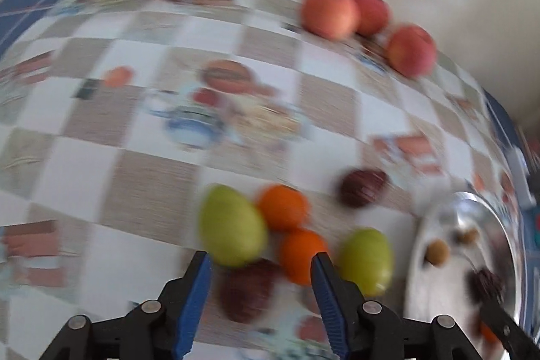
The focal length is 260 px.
Q: Which way, left or right, should the speckled tan-brown round fruit @ <438, 252> be dragged across the image to reach the green fruit @ <234, 235>?
A: Left.
Q: If the fingers spread to 80 mm, is the green fruit @ <234, 235> too wide for them? Write 1 for yes and 0 for no.
A: 0
